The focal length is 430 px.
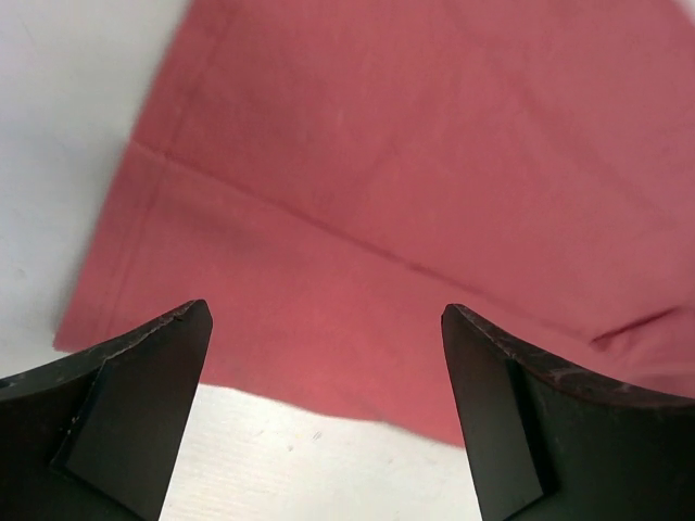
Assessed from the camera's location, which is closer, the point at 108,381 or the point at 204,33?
the point at 108,381

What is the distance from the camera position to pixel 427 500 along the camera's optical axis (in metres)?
0.33

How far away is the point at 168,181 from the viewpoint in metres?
0.22

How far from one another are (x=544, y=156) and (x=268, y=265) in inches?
8.28

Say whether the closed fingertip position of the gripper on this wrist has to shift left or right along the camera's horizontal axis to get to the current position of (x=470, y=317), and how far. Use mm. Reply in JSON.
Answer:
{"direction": "right", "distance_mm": 44}

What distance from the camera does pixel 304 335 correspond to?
266 mm

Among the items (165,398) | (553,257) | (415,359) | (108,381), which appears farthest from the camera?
(553,257)

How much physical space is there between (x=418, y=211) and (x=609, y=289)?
0.658 ft

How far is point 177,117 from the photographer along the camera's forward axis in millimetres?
217

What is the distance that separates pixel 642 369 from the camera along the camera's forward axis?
0.39m

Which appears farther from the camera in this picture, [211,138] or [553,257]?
[553,257]

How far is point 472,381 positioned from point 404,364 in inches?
7.28

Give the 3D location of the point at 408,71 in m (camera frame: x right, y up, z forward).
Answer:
(0.042, 0.116, 0.254)

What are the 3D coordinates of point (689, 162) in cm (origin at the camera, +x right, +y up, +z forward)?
(29.6, 8.7, 35.7)

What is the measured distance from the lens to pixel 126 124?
8.23 inches

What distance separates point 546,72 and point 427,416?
0.841 ft

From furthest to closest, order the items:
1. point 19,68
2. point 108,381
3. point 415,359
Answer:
point 415,359 > point 19,68 > point 108,381

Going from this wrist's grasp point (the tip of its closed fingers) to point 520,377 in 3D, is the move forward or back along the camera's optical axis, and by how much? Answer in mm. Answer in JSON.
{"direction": "back", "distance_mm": 64}

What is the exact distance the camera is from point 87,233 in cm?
21.3

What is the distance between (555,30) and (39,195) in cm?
32.6

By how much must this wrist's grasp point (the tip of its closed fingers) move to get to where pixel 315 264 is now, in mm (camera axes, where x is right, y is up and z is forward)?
(-9, 17, 109)

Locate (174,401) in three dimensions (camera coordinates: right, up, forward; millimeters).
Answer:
(-47, -39, 121)

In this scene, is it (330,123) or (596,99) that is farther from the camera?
(596,99)

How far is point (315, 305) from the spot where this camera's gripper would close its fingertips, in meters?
0.12

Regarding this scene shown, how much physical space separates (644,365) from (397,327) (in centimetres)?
27.1

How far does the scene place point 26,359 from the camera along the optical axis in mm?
215

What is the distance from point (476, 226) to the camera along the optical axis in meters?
0.29
